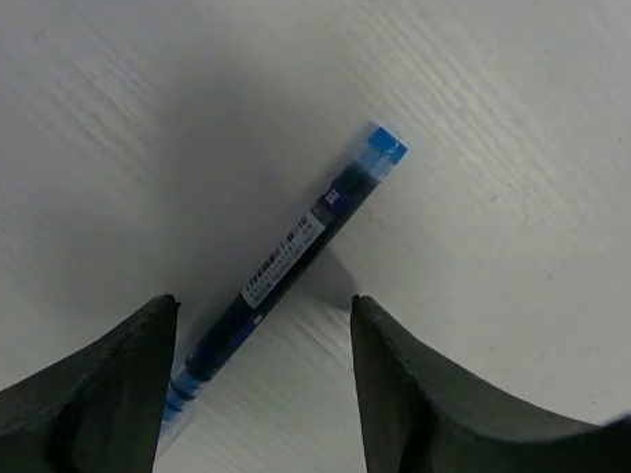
Report the depth value at the spot at (564, 26).
[a] 2.5 inches
[b] 5.2 inches

b

Determine the distance from the spot at (160, 219) to the spot at (528, 330).
[a] 7.5 inches
[b] 2.6 inches
[c] 4.4 inches

c

For this image, determine the depth of the spot at (359, 116).
[a] 3.4 inches
[b] 2.2 inches
[c] 5.3 inches
[d] 8.3 inches

c

how about the spot at (322, 437), is it farther than 10 inches from the camera
[a] Yes
[b] No

b

